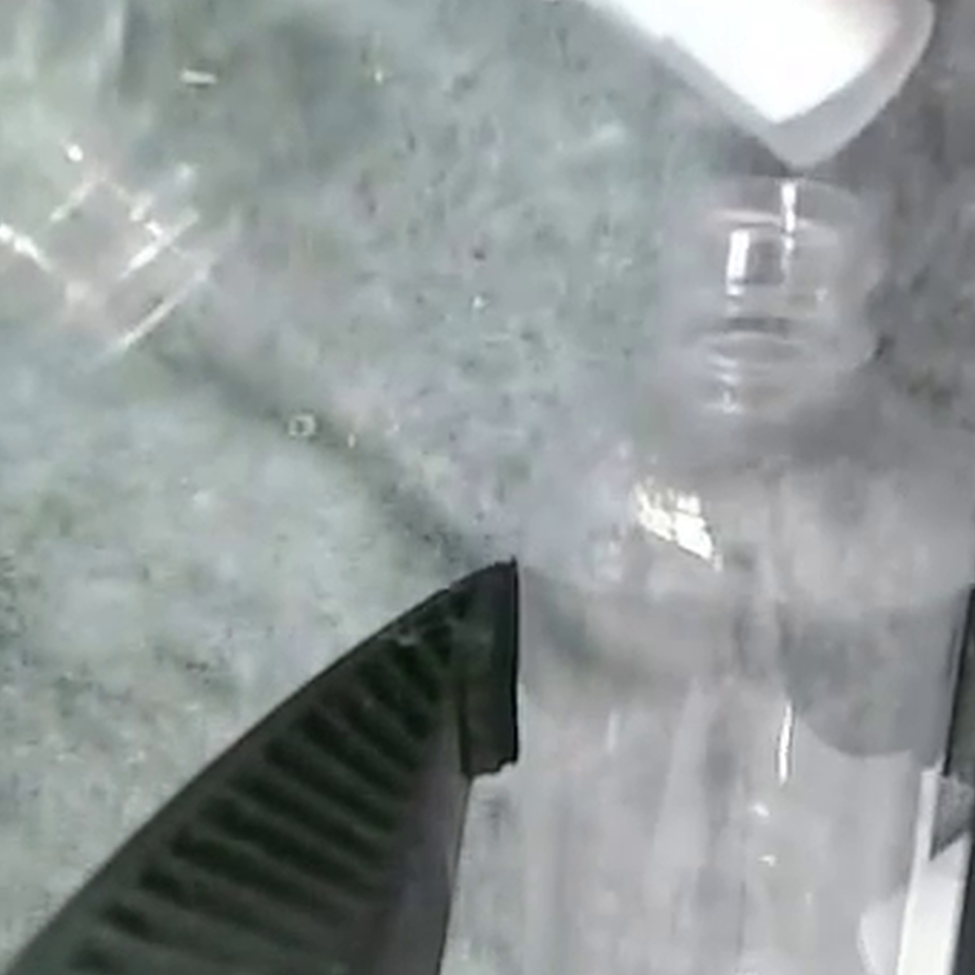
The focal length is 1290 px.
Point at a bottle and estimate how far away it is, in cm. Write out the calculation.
Location: (750, 547)
Endpoints: (524, 636), (956, 636)
Size in the image = 956 − 524 = 432 px
Physical size ≈ 4.3 cm
Depth = focal length × physical size / size in the image = 1290 × 4.3 / 432 = 12.8 cm
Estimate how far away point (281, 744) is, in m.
0.104
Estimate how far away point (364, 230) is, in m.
0.125
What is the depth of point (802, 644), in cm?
12.6
